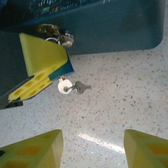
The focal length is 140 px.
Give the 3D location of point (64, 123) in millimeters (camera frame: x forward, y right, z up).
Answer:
(230, -33, -66)

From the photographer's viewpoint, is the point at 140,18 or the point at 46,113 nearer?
the point at 140,18

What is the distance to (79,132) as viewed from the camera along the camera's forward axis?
0.21 meters

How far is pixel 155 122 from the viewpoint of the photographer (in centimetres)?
15.9

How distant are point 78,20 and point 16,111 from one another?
25.9 cm

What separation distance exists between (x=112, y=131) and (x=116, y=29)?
13.5 centimetres

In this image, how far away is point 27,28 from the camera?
5.17 inches

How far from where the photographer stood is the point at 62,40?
0.13 m

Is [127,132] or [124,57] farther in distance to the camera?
[124,57]

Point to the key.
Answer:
(80, 88)

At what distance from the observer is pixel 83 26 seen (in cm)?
11.2

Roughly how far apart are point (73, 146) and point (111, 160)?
0.07 metres

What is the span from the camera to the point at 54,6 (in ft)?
0.35

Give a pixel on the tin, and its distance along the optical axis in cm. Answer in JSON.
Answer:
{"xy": [118, 24], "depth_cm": 10.2}

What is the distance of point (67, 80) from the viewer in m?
0.14

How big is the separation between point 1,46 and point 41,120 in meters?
0.18

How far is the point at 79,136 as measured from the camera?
8.45 inches

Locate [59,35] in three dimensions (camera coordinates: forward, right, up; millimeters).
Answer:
(124, -22, 43)
